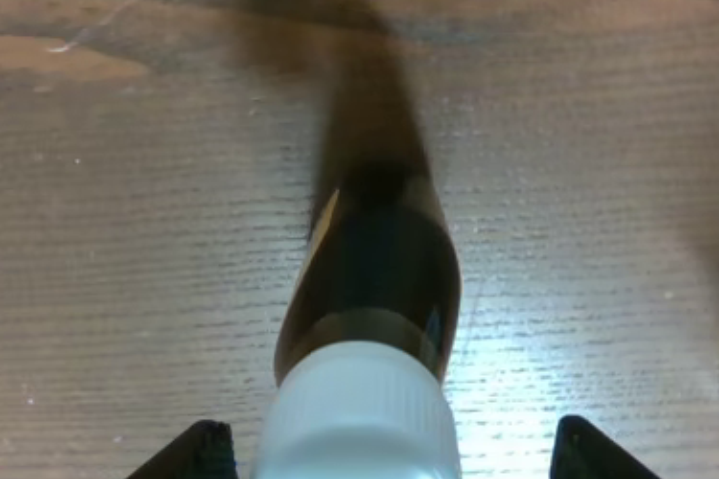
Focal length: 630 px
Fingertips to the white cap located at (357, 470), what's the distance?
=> 1.5 centimeters
